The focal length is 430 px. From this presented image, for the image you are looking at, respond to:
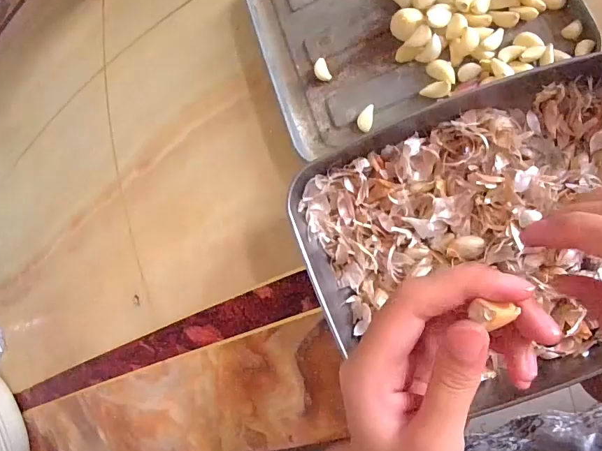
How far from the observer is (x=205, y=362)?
1.229 ft

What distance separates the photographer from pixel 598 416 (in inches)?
17.96

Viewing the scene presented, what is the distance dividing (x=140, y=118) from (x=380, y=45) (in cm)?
24.0

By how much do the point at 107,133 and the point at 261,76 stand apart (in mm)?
192

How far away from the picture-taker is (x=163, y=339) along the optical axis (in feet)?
1.308

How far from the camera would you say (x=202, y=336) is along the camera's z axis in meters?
0.376

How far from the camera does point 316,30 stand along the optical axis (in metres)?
0.329

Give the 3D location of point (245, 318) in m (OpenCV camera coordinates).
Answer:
(-0.048, 0.076, 0.356)

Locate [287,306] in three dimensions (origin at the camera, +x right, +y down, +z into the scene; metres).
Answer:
(-0.012, 0.064, 0.343)

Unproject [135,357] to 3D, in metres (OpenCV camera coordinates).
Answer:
(-0.182, 0.128, 0.419)

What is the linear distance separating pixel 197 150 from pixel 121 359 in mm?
237

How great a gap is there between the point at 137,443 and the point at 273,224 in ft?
1.011

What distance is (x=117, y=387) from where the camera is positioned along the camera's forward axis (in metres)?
0.433

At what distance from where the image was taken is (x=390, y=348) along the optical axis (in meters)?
0.139

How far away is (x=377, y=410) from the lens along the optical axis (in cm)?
14.3

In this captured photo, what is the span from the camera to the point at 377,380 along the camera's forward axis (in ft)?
0.468

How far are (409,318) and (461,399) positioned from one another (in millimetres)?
34
